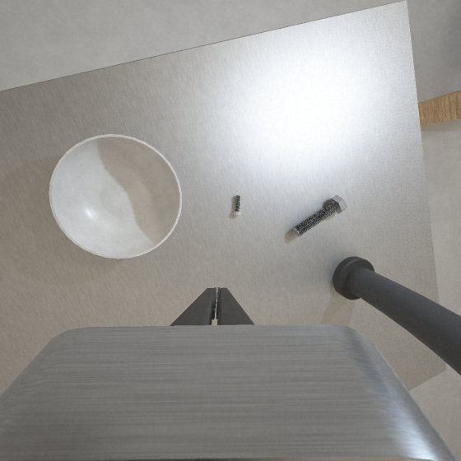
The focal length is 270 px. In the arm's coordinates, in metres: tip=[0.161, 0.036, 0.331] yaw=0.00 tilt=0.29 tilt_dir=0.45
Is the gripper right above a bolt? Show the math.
Bolt: at (237, 206)
Where the gripper would land: (179, 222)
Offset right in the picture ≈ 0.099 m
Offset up in the picture ≈ 0.025 m
Picture right, in the arm's axes = (cos(yaw), sin(yaw)) = (cos(0.00), sin(0.00)) = (1.000, 0.000)
Picture up, in the arm's axes = (-sin(yaw), cos(yaw)) = (0.000, 1.000)
Move = offset right × picture right + offset up × picture up = 0.099 × (1.000, 0.000) + 0.025 × (0.000, 1.000) = (0.099, 0.025) m
Goal = tip + move = (0.161, 0.036) + (0.099, 0.025) = (0.260, 0.061) m
Length of the move = √(0.099² + 0.025²) = 0.102 m
Lined up (within 0.02 m)? 0.102 ≥ 0.02, so no
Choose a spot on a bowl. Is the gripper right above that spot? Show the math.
Bowl: at (115, 196)
Where the gripper would land: (179, 222)
Offset right in the picture ≈ -0.097 m
Offset up in the picture ≈ 0.048 m
Picture right, in the arm's axes = (cos(yaw), sin(yaw)) = (cos(0.00), sin(0.00)) = (1.000, 0.000)
Picture up, in the arm's axes = (-sin(yaw), cos(yaw)) = (0.000, 1.000)
Move = offset right × picture right + offset up × picture up = -0.097 × (1.000, 0.000) + 0.048 × (0.000, 1.000) = (-0.097, 0.048) m
Goal = tip + move = (0.161, 0.036) + (-0.097, 0.048) = (0.064, 0.084) m
Length of the move = √((-0.097)² + 0.048²) = 0.108 m
Lined up (within 0.02 m)? 0.108 ≥ 0.02, so no
